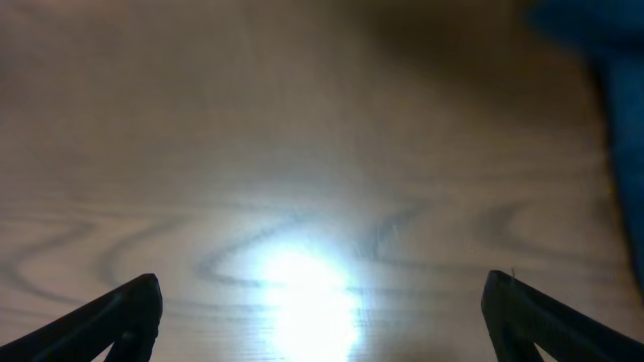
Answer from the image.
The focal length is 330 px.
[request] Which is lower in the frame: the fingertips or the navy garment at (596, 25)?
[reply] The fingertips
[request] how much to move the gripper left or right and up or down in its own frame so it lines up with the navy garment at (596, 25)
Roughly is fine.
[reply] Right 19cm, up 7cm
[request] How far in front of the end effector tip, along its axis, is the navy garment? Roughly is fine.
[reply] 17cm
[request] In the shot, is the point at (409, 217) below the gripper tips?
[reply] No
